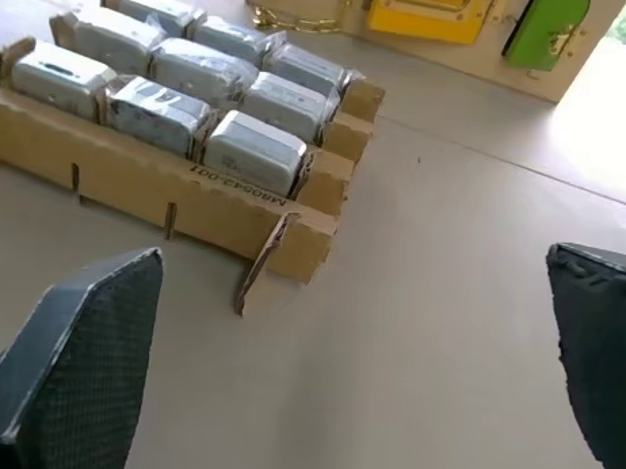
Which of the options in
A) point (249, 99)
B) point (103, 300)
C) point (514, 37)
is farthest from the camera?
point (514, 37)

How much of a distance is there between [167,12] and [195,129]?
0.300 ft

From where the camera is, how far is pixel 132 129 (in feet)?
0.786

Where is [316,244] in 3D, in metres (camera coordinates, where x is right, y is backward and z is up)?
(0.001, -0.227, -0.004)

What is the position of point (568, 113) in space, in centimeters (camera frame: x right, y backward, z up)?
(22.4, -47.2, 10.7)

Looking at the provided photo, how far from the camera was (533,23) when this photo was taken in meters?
0.413

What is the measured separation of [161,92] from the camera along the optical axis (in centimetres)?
24.3

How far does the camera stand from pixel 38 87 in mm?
229

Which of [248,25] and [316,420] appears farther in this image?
[248,25]

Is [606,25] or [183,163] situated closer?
[183,163]

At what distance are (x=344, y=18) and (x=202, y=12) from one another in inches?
6.60

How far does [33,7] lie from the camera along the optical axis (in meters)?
0.350

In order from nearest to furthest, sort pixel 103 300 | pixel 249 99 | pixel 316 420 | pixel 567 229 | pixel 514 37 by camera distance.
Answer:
pixel 103 300, pixel 316 420, pixel 249 99, pixel 567 229, pixel 514 37

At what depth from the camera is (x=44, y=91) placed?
0.755ft

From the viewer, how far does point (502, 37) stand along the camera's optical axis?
42.9 centimetres

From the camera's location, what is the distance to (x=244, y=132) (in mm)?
241

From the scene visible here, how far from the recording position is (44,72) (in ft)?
0.744

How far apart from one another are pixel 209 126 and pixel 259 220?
0.051m

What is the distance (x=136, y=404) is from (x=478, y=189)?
303 mm

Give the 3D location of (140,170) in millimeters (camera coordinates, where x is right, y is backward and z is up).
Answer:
(-75, -230, 28)

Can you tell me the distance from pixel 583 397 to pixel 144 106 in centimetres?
20.5

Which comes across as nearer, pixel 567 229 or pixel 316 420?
pixel 316 420

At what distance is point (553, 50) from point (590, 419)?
0.413 meters
